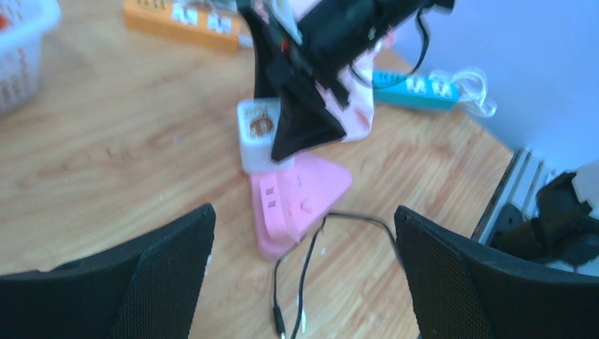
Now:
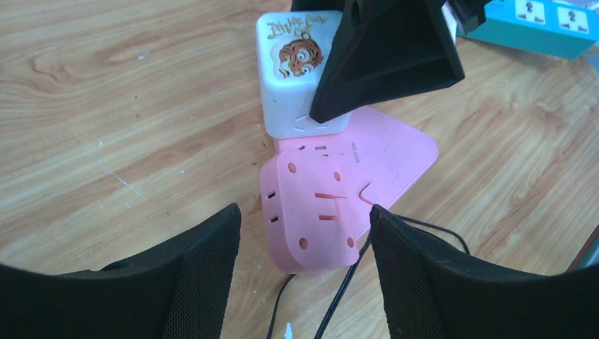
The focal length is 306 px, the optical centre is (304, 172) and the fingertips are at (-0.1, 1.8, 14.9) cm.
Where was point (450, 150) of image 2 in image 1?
[381, 178]
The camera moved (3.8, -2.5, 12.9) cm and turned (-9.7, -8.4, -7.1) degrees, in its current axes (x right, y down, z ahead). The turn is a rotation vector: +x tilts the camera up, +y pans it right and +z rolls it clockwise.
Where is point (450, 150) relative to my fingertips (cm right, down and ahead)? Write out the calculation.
Same point in image 1: (381, 178)
Lens distortion: small, but the point shifts too little to triangulate reliably
Depth by eye ≈ 29.3 cm
Right of the camera = (x - centre x) × depth / focal length = (450 - 304) × 29.3 / 306 = 14.0 cm
Down from the camera = (y - centre y) × depth / focal length = (150 - 172) × 29.3 / 306 = -2.1 cm
From the fingertips = (right, down, depth) - fingertips = (14.0, -2.1, 29.3) - (-0.1, 1.8, 14.9) = (14.1, -3.9, 14.4) cm
Between the fingers? no
